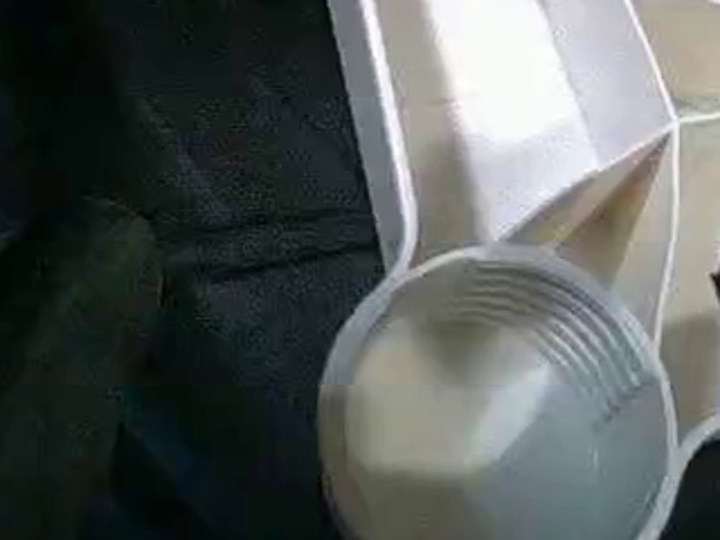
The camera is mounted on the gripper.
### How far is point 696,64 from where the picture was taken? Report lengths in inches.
6.7

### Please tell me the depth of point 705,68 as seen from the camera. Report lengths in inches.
6.7

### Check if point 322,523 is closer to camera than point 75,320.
no

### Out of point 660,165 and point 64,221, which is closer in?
point 64,221

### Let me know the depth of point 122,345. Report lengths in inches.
3.5

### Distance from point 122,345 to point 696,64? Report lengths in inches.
5.1

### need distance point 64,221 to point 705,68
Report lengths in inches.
5.2

